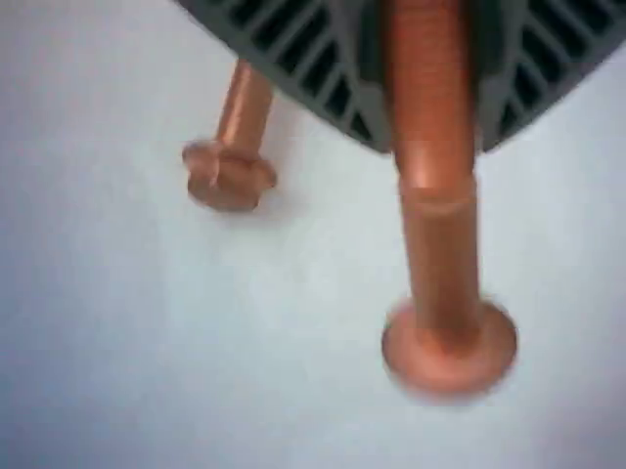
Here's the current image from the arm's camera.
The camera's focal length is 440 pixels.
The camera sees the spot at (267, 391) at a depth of 236 mm.
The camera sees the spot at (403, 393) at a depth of 233 mm.
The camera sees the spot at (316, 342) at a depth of 226 mm.
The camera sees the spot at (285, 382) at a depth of 234 mm.
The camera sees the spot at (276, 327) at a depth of 224 mm.
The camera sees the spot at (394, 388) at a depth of 232 mm.
